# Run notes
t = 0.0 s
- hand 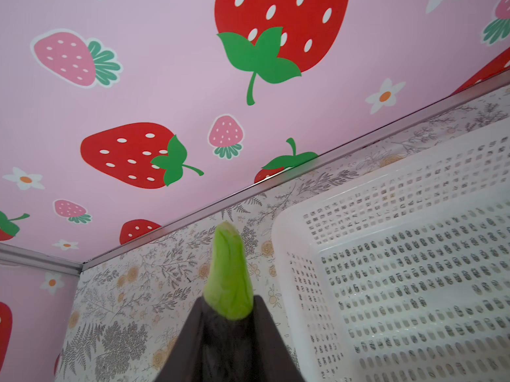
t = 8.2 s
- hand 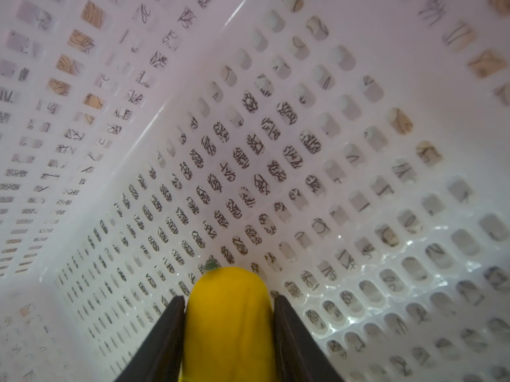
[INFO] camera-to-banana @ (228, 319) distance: 8.4 cm.
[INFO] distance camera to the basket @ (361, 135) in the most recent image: 9.7 cm.
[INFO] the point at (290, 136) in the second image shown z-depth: 10.4 cm.
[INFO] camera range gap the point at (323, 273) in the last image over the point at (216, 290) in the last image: 2.5 cm.
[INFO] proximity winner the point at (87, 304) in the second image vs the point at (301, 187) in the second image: The point at (301, 187) in the second image.
